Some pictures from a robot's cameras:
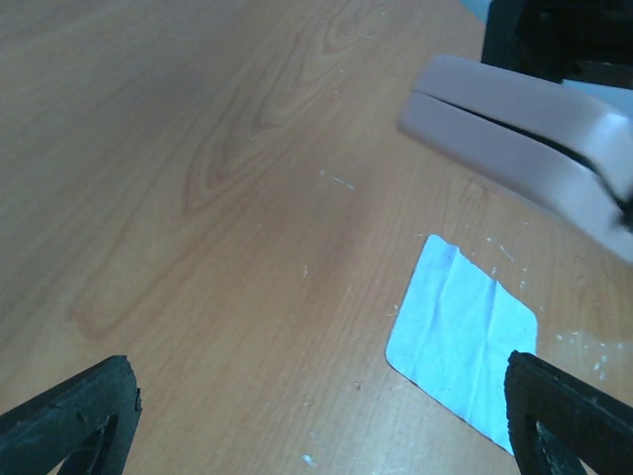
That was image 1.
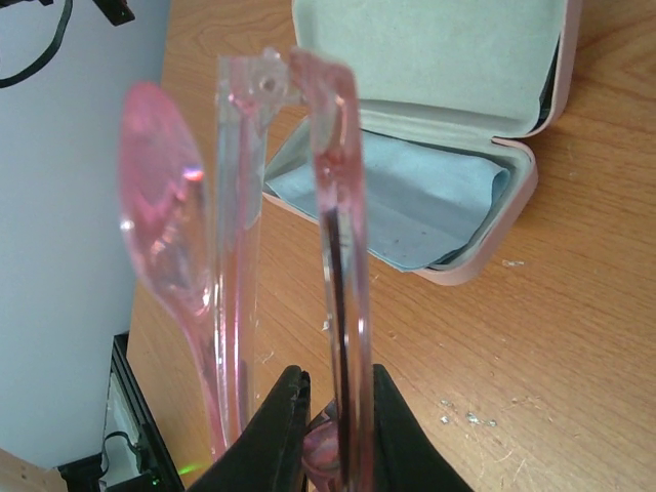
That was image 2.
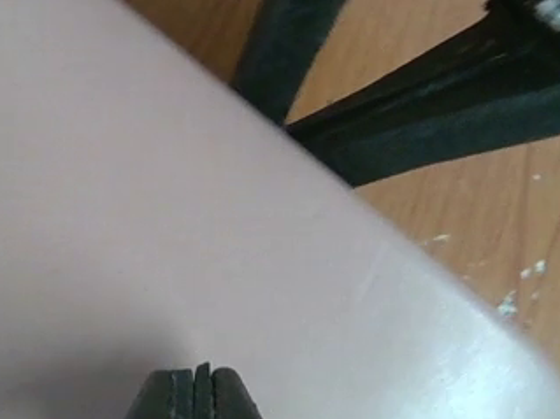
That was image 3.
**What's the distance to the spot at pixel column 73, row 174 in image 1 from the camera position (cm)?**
The depth is 22.6 cm.

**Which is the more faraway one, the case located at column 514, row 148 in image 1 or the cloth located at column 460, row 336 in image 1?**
The more distant is the cloth.

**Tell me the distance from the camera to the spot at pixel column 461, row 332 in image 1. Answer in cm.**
That's 31.2 cm.

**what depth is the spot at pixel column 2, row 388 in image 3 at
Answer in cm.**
Roughly 9.0 cm.

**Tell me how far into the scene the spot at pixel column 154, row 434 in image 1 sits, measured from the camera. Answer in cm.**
That's 19.0 cm.

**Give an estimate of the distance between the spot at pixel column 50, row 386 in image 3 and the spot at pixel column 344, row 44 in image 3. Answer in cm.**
It's about 11.3 cm.

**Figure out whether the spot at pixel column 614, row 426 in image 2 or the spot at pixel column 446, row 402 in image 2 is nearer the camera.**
I'd say the spot at pixel column 614, row 426 in image 2.

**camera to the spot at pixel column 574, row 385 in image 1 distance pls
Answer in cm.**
That's 7.4 cm.

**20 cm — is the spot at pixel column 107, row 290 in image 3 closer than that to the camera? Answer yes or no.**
yes

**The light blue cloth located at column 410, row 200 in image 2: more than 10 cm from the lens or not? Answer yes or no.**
yes

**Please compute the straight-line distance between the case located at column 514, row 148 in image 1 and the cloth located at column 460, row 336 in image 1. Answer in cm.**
Somewhere around 23.5 cm.

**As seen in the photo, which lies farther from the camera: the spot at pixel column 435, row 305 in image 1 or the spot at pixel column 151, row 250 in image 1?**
The spot at pixel column 435, row 305 in image 1 is farther.

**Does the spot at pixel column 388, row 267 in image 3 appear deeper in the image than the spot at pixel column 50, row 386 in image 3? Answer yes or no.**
yes

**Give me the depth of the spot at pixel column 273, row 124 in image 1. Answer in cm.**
About 31.6 cm.

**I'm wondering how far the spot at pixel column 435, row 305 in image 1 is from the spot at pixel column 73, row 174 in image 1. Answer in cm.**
Roughly 27.1 cm.

